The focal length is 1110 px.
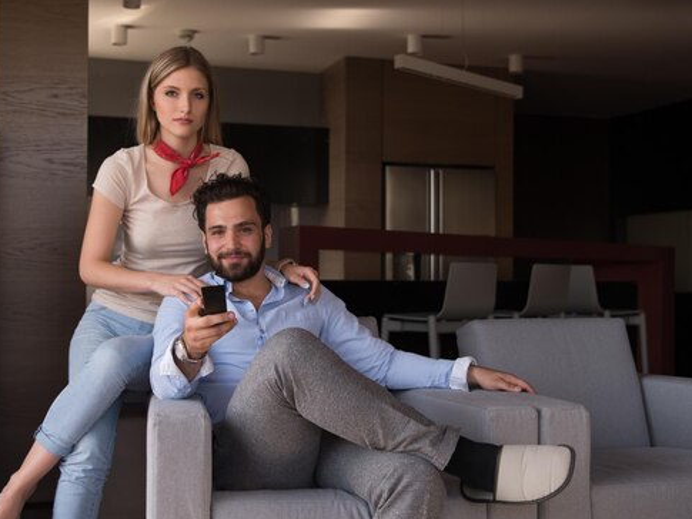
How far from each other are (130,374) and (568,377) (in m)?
1.29

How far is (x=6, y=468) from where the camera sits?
12.6ft

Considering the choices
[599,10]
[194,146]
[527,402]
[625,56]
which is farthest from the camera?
[625,56]

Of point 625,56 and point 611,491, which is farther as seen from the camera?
point 625,56

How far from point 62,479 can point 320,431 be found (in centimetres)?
64

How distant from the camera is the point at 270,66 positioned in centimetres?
885

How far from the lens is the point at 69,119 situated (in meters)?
3.94

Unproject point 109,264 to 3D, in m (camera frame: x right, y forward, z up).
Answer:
(-0.60, 2.78, -0.01)

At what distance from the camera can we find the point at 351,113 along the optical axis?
8.61 metres

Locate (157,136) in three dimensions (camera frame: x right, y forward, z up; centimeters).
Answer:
(-51, 297, 33)

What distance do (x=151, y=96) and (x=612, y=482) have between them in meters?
1.52

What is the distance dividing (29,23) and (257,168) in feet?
15.2

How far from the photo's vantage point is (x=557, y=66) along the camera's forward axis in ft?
28.9

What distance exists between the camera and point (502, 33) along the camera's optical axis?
776 cm

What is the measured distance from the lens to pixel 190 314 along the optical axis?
2.25 m

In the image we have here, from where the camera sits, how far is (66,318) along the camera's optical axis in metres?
3.90

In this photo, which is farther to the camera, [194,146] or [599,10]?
[599,10]

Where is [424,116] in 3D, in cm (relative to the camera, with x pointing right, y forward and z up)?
(63, 894, 115)

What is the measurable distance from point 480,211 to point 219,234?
6727mm

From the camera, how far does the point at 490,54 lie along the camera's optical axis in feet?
28.0

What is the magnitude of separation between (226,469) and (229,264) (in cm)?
48

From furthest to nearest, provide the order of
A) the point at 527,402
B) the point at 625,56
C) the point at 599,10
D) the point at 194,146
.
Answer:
the point at 625,56, the point at 599,10, the point at 194,146, the point at 527,402
